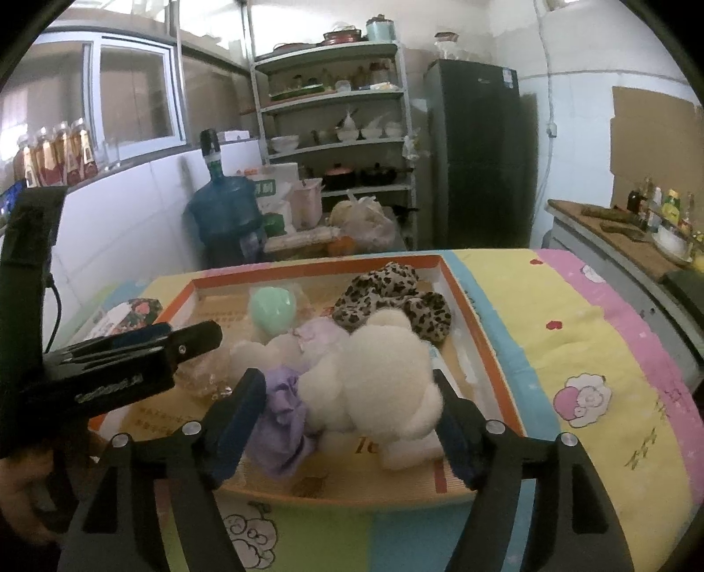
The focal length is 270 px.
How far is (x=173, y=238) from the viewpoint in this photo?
79.0cm

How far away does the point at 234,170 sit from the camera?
125.0cm

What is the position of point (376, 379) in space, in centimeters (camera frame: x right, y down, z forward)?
(1.1, 2.7, 9.2)

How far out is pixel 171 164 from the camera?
29.29 inches

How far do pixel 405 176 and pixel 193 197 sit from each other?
1432 millimetres

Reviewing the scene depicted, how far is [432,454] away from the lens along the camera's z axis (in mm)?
121

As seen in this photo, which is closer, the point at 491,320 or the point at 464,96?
the point at 491,320

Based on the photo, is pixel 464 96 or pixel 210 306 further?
pixel 464 96

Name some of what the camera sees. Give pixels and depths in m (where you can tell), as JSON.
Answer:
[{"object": "colourful cartoon mat", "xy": [593, 352]}, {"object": "leopard-print cloth", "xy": [391, 295], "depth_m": 0.211}, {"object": "green soft ball", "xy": [272, 308], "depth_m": 0.220}, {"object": "orange-rimmed tray", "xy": [471, 323], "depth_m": 0.192}, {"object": "dark fridge", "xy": [474, 154], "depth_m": 1.398}]

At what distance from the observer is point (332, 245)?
0.935 meters

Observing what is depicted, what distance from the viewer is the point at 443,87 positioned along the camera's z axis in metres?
1.168

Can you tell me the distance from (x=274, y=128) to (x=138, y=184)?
1.490 meters

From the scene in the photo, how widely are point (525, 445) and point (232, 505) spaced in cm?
15.7

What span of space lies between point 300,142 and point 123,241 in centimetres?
154.8

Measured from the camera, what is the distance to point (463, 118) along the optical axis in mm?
1269

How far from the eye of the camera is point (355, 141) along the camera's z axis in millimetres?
1580

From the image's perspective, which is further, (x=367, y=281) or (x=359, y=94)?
(x=359, y=94)

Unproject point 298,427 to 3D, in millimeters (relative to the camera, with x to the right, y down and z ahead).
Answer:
(-20, 53, 103)
